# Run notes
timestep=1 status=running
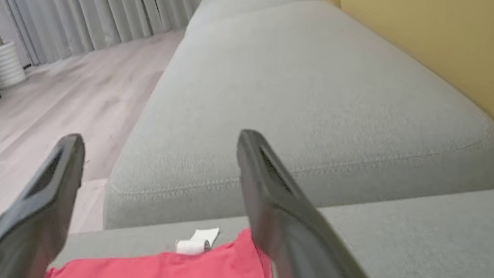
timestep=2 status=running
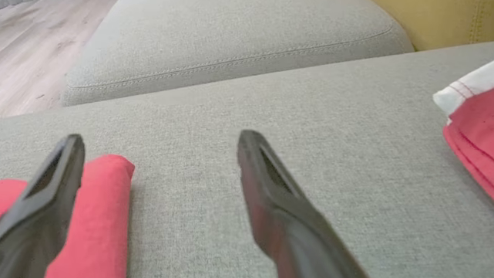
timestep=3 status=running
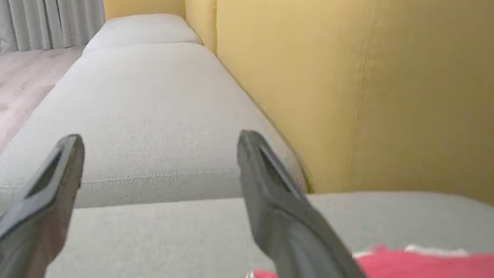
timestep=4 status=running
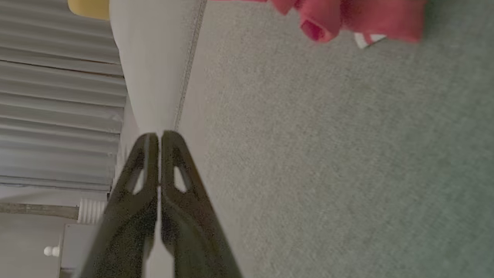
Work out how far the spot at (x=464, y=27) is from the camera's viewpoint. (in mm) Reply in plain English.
In camera coordinates, the spot at (x=464, y=27) has a depth of 133 mm.
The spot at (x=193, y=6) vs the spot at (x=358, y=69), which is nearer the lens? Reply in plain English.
Checking the spot at (x=193, y=6) against the spot at (x=358, y=69), the one with less depth is the spot at (x=358, y=69).
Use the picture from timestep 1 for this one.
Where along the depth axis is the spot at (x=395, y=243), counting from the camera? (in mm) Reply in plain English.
Seen from the camera, the spot at (x=395, y=243) lies at a depth of 336 mm.
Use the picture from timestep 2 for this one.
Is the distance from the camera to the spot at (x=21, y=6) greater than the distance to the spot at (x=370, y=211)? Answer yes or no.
Yes
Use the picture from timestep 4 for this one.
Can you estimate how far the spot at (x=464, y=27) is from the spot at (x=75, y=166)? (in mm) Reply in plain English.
The estimated distance from the spot at (x=464, y=27) to the spot at (x=75, y=166) is 4289 mm.
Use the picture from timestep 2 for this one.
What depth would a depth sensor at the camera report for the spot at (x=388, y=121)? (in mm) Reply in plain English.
The spot at (x=388, y=121) is at a depth of 304 mm.
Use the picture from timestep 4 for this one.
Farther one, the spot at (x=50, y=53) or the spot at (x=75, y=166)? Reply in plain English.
Comparing how far the spot at (x=50, y=53) and the spot at (x=75, y=166) are from the camera, the farther is the spot at (x=75, y=166).
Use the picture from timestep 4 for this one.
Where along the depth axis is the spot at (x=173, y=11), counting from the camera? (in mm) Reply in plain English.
The depth of the spot at (x=173, y=11) is 604 mm.
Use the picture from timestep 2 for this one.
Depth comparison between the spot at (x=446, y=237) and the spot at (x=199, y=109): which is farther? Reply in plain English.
Between the spot at (x=446, y=237) and the spot at (x=199, y=109), the more distant from the lens is the spot at (x=199, y=109).
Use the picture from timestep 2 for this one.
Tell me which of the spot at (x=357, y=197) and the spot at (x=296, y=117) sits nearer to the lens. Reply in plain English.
Between the spot at (x=357, y=197) and the spot at (x=296, y=117), the one that comes first in depth is the spot at (x=357, y=197).
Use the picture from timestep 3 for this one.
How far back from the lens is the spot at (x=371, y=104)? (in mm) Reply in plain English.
Seen from the camera, the spot at (x=371, y=104) lies at a depth of 585 mm.
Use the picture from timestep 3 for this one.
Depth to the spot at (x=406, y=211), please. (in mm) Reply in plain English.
The spot at (x=406, y=211) is at a depth of 499 mm.
